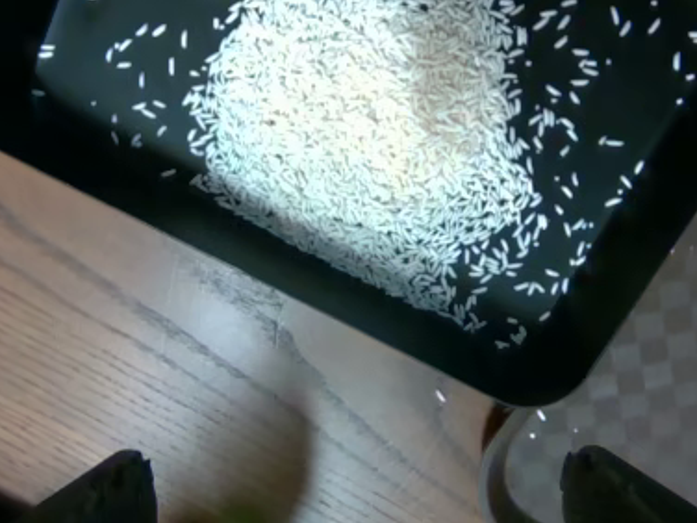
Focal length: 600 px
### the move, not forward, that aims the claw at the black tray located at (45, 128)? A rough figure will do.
Left: 5 inches, up: 0 inches

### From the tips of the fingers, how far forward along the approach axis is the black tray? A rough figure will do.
Approx. 7 inches

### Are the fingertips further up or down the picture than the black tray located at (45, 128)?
Down

